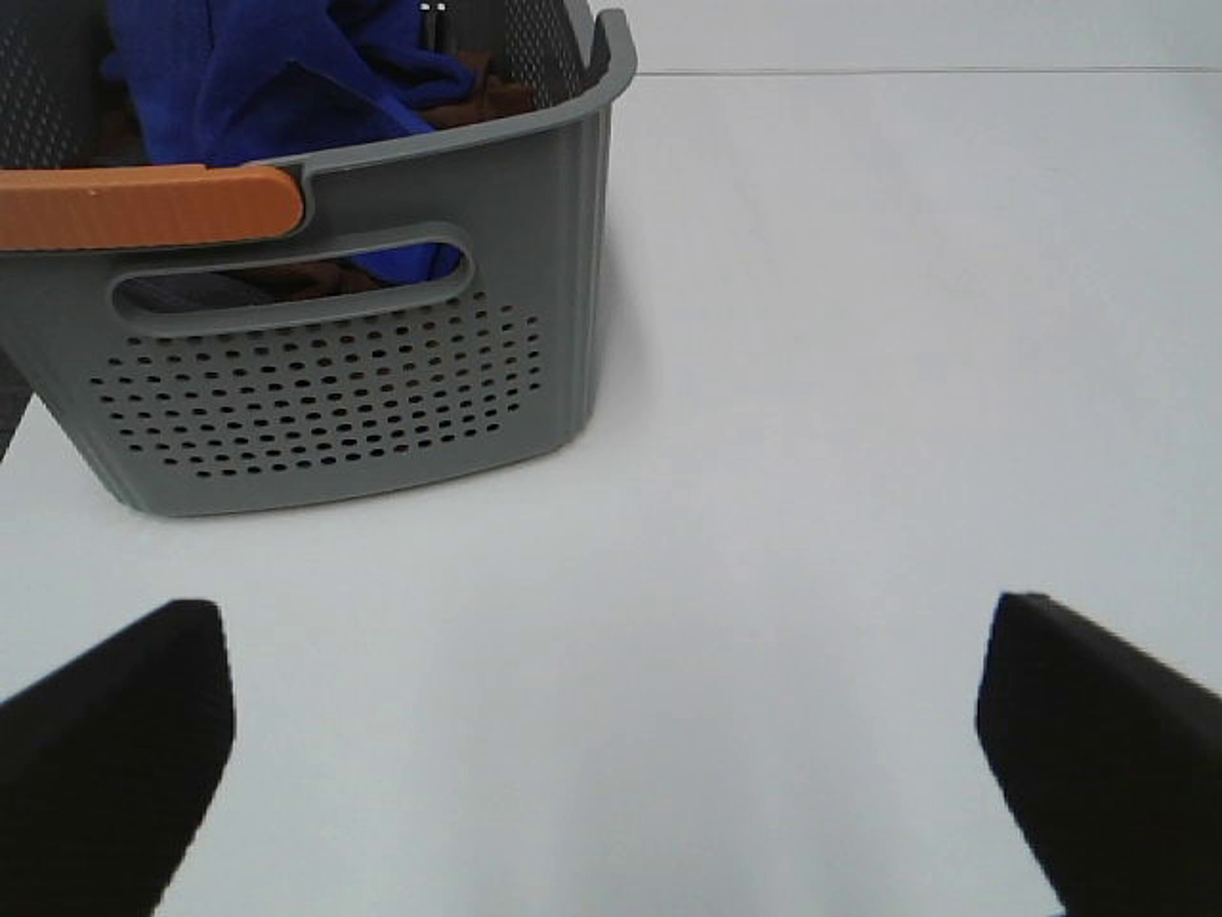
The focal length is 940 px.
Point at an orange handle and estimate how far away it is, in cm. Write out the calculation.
Position in the image: (149, 205)
Endpoints: (149, 168), (152, 246)
Size in the image = sqrt((152 - 149)^2 + (246 - 168)^2) = 78 px
True size: about 2.4 cm
Distance from the camera = focal length * true size / size in the image = 940 * 2.4 / 78 = 28.9 cm
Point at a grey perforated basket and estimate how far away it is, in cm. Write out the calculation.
Position in the image: (367, 392)
Endpoints: (86, 456), (606, 168)
Size in the image = sqrt((606 - 86)^2 + (456 - 168)^2) = 594 px
True size: about 24.2 cm
Distance from the camera = focal length * true size / size in the image = 940 * 24.2 / 594 = 38.3 cm
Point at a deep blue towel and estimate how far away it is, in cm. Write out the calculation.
Position in the image: (235, 81)
Endpoints: (126, 83), (472, 83)
Size in the image = 472 - 126 = 346 px
True size: about 18.3 cm
Distance from the camera = focal length * true size / size in the image = 940 * 18.3 / 346 = 49.7 cm
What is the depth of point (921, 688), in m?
0.386
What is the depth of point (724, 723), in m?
0.375
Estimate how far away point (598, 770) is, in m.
0.362
